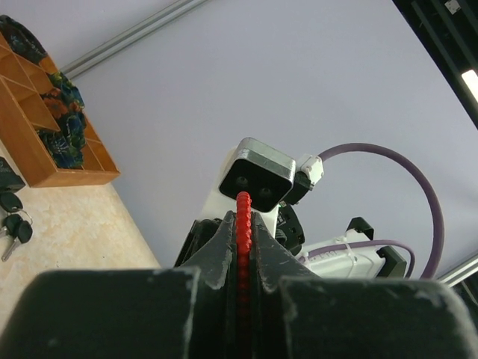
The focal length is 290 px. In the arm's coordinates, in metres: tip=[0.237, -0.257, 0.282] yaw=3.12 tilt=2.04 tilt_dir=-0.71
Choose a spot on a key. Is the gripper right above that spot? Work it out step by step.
Key: at (24, 231)
Spot straight below the gripper: left of the picture
Error right in the picture ~ -0.138 m (as if seen from straight overhead; perspective puts the point's pixel right of the landing spot)
Error up in the picture ~ 0.218 m
Picture right, in the arm's axes = (cos(yaw), sin(yaw)) = (cos(3.12), sin(3.12)) = (-1.000, 0.022)
Picture up, in the arm's axes = (-sin(yaw), cos(yaw)) = (-0.022, -1.000)
Move = error right * picture right + error up * picture up = -0.138 * (-1.000, 0.022) + 0.218 * (-0.022, -1.000) = (0.133, -0.221) m
Goal = tip + move = (0.237, -0.257) + (0.133, -0.221) = (0.370, -0.478) m
Distance to move = sqrt(0.133**2 + (-0.221)**2) = 0.258 m
Lined up (within 0.02 m)? 0.258 >= 0.02, so no
